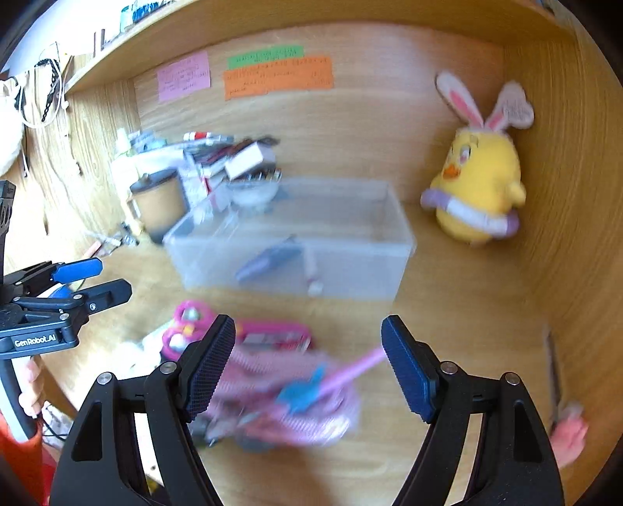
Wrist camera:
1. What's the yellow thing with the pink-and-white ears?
a plush chick with bunny ears
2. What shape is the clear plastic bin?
It's a rectangular open box.
3. Tell me the distance from the viewpoint to the yellow chick plush located at [479, 187]. I need it in inches.
It's roughly 9.6 inches from the lens.
4. What's the camera-distance offset of pixel [128, 227] beyond the lidded brown mug located at [159, 202], in inches?
Estimated 3.9 inches.
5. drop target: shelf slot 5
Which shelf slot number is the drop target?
slot 5
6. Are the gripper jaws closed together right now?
No, there's a wide gap between them.
